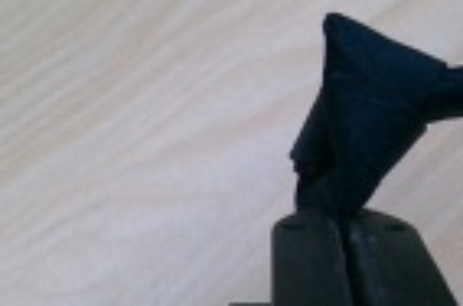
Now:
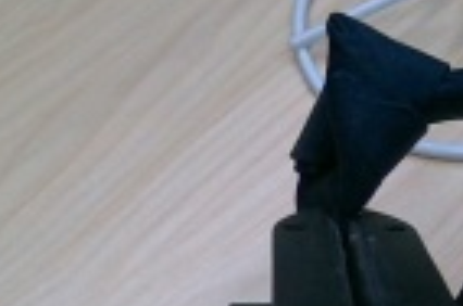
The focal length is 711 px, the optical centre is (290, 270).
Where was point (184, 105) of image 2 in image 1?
out of view
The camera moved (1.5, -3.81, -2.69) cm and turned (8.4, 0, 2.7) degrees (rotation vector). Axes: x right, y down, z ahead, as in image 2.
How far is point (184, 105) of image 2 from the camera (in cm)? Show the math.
Same point in image 1: out of view, so can't triangulate
Estimated depth: about 28.4 cm
